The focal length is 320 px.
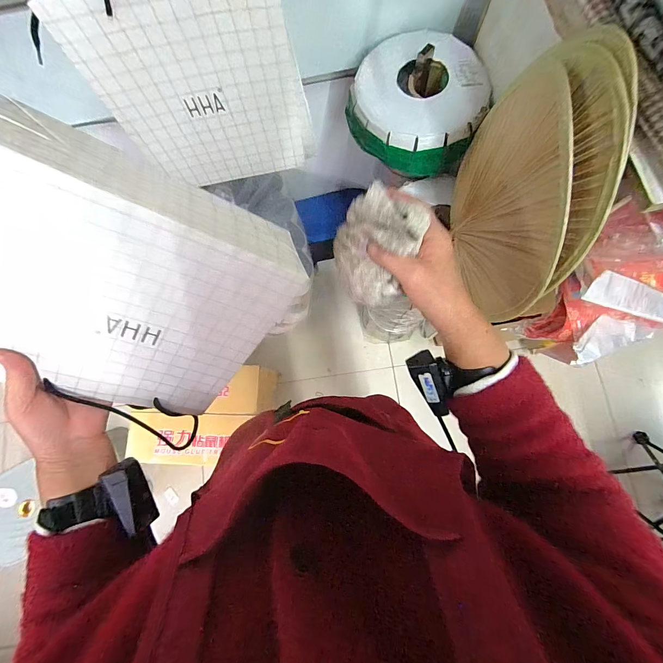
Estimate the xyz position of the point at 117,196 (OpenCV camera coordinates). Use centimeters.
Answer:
(-13.0, -8.2, 19.4)

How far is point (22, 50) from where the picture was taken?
536mm

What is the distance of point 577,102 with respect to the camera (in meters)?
0.35

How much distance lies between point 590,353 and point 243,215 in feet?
1.92

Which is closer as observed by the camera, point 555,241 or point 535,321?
point 555,241

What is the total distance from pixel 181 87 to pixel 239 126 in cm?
7.9

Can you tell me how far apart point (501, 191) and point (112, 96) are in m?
0.50

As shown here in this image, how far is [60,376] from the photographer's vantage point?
31.7cm

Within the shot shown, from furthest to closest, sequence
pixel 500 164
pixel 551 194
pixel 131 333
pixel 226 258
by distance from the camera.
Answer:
pixel 500 164 > pixel 551 194 > pixel 131 333 > pixel 226 258

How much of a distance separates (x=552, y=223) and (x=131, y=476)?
520mm

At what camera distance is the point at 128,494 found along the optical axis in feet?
1.02

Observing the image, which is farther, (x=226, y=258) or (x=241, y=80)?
(x=241, y=80)

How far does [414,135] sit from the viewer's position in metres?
0.57

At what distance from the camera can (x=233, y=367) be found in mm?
347

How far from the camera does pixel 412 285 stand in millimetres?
301

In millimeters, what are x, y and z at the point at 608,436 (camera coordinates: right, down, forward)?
(1081, 411, 1251)

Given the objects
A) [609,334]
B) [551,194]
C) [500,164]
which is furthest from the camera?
[609,334]

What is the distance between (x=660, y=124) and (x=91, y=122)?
0.90 meters

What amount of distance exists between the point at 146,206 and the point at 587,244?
0.45 meters

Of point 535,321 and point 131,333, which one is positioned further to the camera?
point 535,321

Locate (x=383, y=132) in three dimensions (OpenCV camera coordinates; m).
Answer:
(0.094, -0.361, 0.580)

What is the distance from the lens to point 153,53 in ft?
1.11

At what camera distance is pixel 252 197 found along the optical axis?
88.8 cm
